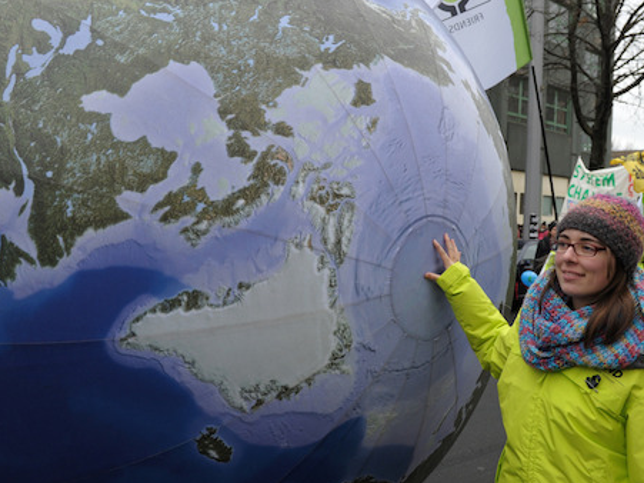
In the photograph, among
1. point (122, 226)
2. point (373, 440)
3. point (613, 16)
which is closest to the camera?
point (122, 226)

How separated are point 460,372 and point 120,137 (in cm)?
131

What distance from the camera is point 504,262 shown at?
2.55 meters

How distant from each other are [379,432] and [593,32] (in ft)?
67.2

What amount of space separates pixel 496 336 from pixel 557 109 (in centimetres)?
2715

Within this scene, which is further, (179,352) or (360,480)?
(360,480)

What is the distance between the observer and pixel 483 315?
2.17m

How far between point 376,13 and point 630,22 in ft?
58.9

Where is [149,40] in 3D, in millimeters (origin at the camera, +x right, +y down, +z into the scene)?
(-446, -518, 1821)

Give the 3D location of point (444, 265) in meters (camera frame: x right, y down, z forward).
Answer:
(0.36, 0.07, 2.13)

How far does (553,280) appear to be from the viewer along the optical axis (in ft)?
6.70

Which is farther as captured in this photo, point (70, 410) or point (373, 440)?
point (373, 440)

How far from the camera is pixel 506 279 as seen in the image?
8.52 ft

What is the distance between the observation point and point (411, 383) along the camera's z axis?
7.01 feet

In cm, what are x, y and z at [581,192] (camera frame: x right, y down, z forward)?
(421, -80, 1160)

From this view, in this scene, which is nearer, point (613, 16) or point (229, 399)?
point (229, 399)

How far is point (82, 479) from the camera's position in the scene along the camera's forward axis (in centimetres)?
184

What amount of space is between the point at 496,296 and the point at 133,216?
1328 mm

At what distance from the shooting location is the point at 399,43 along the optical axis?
2170mm

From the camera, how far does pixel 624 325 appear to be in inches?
72.0

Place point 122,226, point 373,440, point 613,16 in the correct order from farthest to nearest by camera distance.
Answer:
point 613,16 > point 373,440 > point 122,226

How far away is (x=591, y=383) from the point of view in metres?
1.89

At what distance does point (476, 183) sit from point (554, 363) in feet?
2.11
